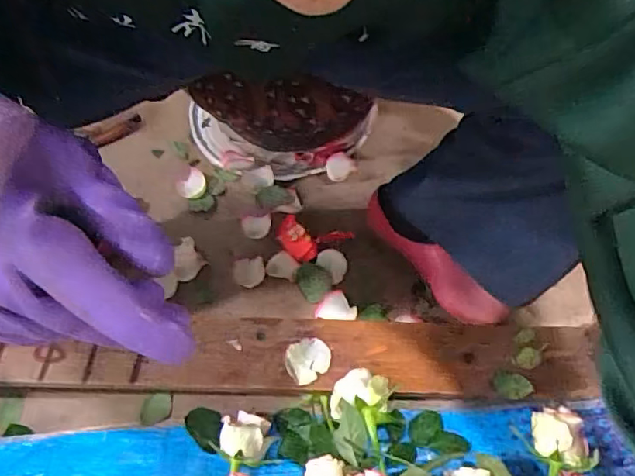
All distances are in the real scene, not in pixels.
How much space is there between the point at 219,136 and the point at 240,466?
49.7 cm

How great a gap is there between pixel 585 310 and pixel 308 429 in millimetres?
355

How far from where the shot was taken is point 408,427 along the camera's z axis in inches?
23.48

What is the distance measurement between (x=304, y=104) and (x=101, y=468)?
1.524 feet

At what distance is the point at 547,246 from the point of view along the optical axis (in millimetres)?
507

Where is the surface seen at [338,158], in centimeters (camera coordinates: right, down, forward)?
(3.1, -11.8, 80.3)

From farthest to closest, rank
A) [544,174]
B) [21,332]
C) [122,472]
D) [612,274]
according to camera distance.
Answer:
1. [122,472]
2. [544,174]
3. [612,274]
4. [21,332]

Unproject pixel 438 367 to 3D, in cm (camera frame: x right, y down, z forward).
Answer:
(13.2, 14.1, 59.4)

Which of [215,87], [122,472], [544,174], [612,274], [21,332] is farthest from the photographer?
[215,87]

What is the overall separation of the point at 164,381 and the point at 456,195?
0.353m

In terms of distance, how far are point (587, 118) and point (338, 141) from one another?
57.7 cm

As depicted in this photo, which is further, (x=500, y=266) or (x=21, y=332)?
(x=500, y=266)

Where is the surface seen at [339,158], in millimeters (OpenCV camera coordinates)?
(33, -118, 802)

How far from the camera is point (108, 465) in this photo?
591 millimetres

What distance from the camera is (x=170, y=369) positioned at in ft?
1.868

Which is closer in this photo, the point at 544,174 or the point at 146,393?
the point at 544,174

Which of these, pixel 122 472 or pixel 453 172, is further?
pixel 122 472

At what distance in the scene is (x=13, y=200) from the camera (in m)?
0.196

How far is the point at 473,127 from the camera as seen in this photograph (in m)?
0.486

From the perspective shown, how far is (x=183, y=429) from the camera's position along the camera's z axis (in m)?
0.615

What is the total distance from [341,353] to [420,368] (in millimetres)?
88

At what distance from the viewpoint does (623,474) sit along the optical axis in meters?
0.558

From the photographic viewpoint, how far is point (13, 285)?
0.653ft
